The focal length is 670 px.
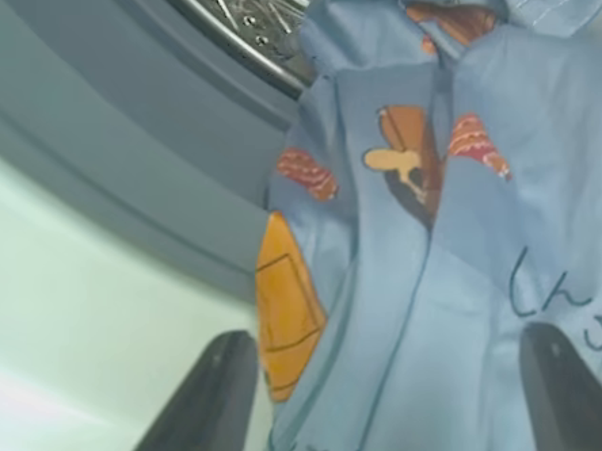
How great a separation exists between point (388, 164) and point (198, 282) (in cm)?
5.1

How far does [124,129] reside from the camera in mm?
148

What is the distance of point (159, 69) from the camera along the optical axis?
0.168 metres

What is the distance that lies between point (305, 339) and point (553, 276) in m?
0.059

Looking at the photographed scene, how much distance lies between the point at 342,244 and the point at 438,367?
0.035 meters

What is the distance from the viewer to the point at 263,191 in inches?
6.64

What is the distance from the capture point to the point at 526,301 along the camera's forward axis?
0.482 ft

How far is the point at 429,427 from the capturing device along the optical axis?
0.142 meters

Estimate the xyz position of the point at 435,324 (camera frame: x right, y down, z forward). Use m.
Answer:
(0.030, 0.022, 0.144)

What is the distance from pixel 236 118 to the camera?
18.0 centimetres

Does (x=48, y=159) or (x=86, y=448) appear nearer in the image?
(x=48, y=159)

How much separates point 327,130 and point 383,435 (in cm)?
7.6

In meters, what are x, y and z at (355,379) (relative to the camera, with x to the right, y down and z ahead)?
(0.013, 0.034, 0.146)

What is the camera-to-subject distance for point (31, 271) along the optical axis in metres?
0.144

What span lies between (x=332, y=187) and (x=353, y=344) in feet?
0.128

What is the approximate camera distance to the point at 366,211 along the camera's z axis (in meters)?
0.151

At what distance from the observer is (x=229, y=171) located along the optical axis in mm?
166

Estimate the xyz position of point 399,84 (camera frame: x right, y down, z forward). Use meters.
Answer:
(0.026, -0.036, 0.169)

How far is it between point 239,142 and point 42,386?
75mm
